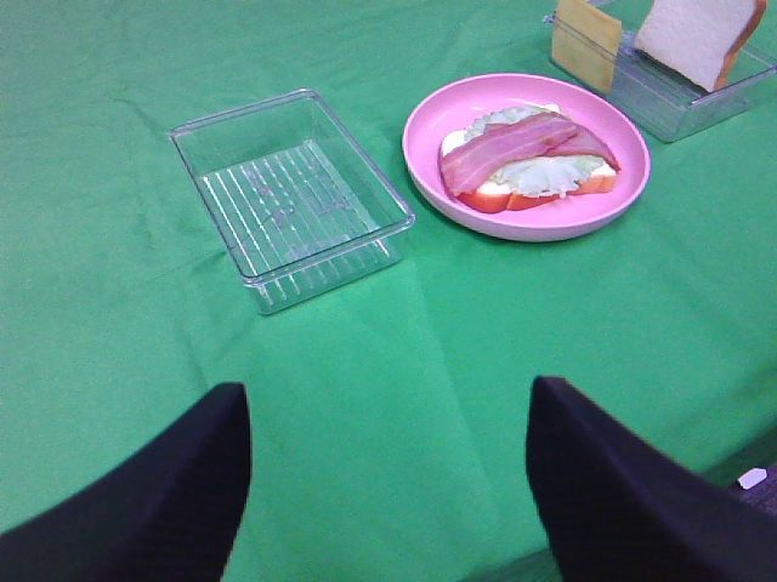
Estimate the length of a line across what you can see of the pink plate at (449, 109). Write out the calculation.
Physical size ≈ 20.7 cm
Edge pixels: (406, 157), (648, 157)
Size in pixels = 648 - 406 = 242 px
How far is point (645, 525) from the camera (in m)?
0.073
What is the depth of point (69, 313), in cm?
43.9
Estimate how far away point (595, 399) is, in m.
0.399
